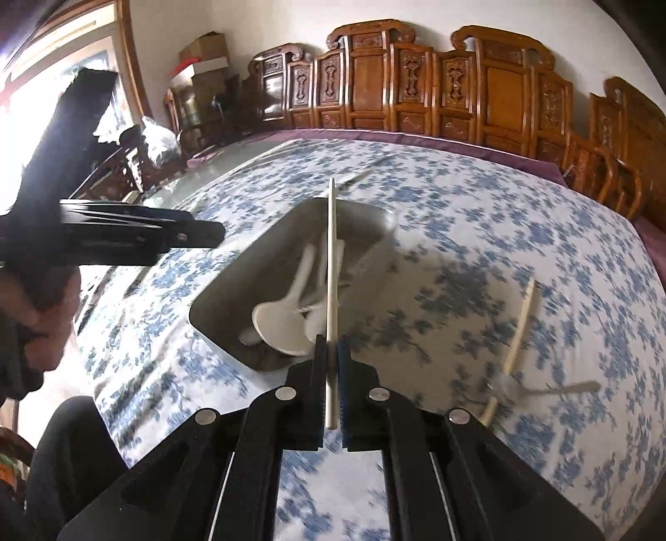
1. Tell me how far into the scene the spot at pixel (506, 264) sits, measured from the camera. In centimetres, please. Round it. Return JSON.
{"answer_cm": 25}
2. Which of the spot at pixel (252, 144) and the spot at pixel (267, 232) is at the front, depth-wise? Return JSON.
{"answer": "spot at pixel (267, 232)"}
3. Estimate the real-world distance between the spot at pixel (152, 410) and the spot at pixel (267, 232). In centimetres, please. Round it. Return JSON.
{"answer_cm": 22}
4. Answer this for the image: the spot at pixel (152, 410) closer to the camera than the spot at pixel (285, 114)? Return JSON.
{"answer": true}
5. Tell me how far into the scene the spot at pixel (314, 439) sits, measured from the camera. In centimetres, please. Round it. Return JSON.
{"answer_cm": 7}
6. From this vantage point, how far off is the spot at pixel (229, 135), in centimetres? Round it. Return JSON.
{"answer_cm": 150}
